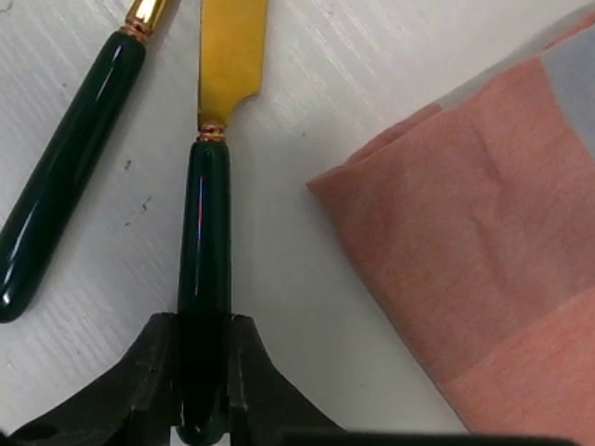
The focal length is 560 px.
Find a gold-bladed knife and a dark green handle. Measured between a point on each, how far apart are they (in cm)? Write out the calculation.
Gold-bladed knife: at (208, 233), depth ≈ 14.0 cm
Dark green handle: at (60, 176), depth ≈ 14.3 cm
Difference across the image ≈ 4.1 cm
Depth difference = 14.3 − 14.0 = 0.3 cm
Total distance = √(difference across the image² + depth difference²) = √(4.1² + 0.3²) = 4.1 cm
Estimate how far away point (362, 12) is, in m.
0.14
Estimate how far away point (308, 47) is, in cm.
14.4
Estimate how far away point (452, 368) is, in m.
0.15
